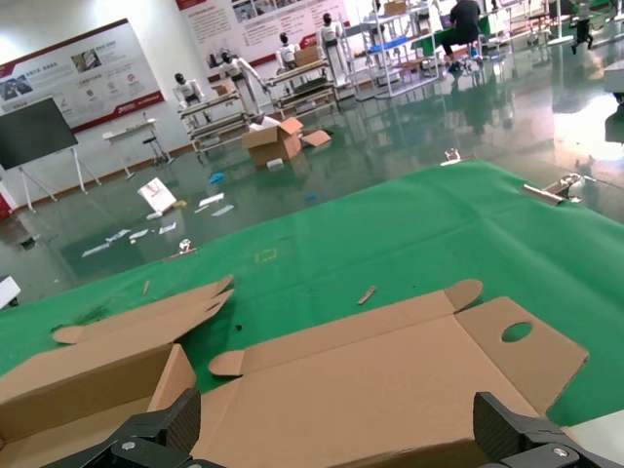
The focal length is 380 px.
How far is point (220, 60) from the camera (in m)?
6.85
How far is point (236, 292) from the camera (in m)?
0.58
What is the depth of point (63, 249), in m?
4.13
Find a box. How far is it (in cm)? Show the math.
Location: (271, 143)
Edges: (250, 152), (299, 135)
Apparent size = sqrt((299 - 250)**2 + (152 - 135)**2) = 52 px
True size ~ 60.4 cm
Distance from the camera = focal length * true size / apparent size = 380 * 60.4 / 52 = 441.4 cm
